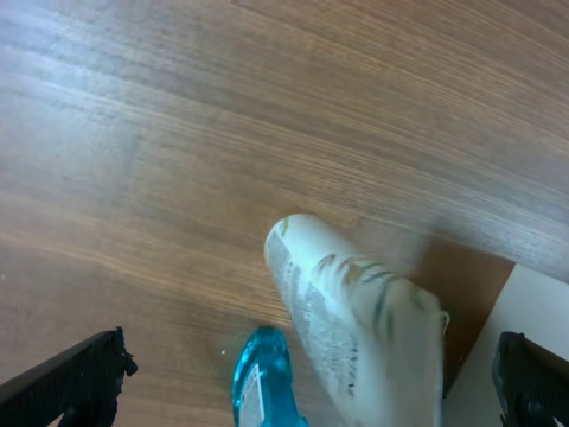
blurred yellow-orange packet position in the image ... Not in this picture.
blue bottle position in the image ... (263, 380)
